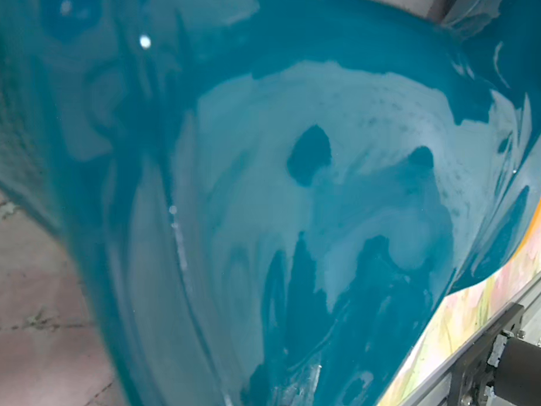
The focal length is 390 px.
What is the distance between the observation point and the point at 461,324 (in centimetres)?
37.4

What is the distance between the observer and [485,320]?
428 millimetres

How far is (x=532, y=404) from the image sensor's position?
397 millimetres

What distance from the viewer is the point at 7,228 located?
0.315 ft

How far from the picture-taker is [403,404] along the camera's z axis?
30.8cm
